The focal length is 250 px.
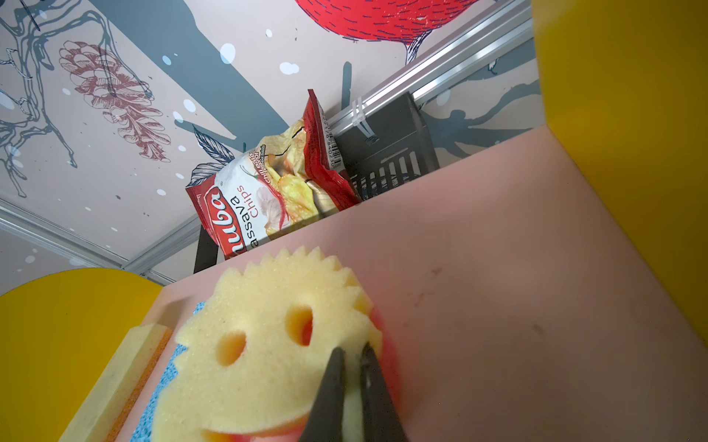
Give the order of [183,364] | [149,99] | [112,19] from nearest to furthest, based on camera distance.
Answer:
[183,364] < [112,19] < [149,99]

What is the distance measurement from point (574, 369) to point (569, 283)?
2.8 cm

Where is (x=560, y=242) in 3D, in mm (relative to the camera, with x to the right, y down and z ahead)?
(87, 9, 104)

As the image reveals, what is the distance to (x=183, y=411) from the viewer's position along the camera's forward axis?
0.306 ft

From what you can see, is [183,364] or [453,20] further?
[453,20]

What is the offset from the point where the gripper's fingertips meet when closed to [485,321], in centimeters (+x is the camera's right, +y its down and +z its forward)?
(5.5, -1.1, 0.8)

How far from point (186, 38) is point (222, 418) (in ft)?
1.241

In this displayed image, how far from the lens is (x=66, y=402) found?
0.895 feet

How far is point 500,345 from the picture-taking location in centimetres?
9.6

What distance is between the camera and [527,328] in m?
0.094

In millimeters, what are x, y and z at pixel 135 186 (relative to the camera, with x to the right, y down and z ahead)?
(-416, -58, 476)

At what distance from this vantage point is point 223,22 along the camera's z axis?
0.287 meters

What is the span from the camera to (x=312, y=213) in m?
0.277

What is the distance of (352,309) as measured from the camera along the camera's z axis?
0.323 feet

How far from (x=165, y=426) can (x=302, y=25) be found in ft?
1.100

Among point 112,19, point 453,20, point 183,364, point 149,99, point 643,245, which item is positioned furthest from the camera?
point 149,99

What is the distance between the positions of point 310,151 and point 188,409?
0.699ft

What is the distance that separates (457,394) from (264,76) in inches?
14.26

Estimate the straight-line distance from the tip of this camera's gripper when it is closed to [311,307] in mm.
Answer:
26

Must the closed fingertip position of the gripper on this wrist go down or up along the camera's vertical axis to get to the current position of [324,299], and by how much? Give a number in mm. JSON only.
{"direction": "up", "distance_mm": 19}

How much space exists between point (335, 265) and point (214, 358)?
62mm

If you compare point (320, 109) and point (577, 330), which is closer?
point (577, 330)

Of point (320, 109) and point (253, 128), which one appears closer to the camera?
point (320, 109)

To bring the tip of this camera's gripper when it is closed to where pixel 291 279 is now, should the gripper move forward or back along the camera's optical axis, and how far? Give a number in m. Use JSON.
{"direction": "forward", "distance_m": 0.025}

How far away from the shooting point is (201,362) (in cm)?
10.5

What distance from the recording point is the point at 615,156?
83 millimetres

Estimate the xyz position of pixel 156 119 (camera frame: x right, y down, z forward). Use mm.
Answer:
(-298, -140, 379)
